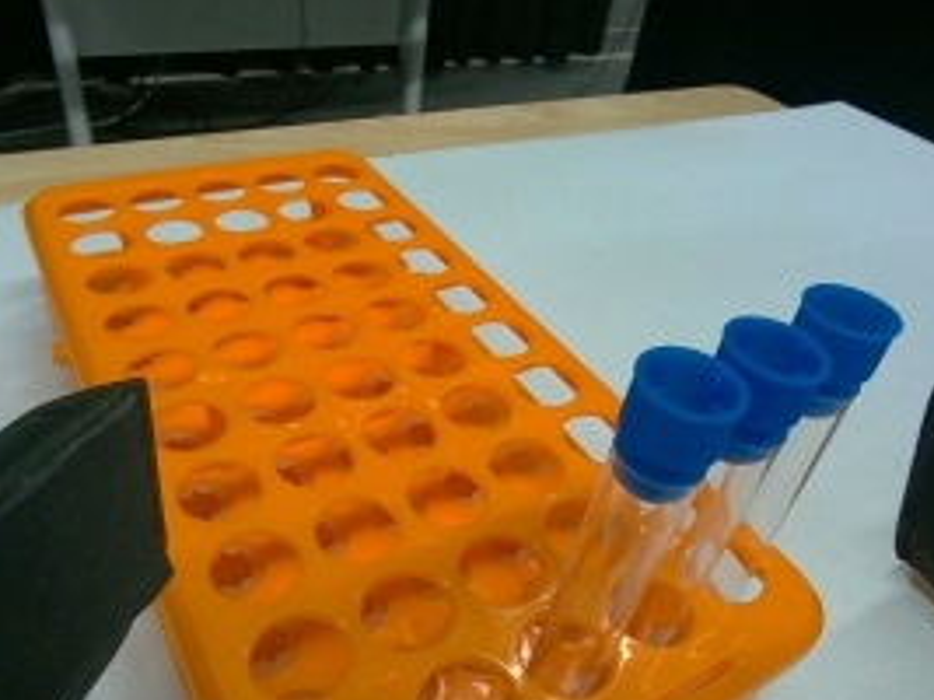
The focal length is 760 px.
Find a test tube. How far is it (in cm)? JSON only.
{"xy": [683, 411], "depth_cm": 10.0}
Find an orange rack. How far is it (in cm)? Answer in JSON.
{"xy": [383, 418], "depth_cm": 19.3}
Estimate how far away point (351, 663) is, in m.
0.140
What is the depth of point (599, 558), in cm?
12.4
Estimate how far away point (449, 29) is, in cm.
231.5
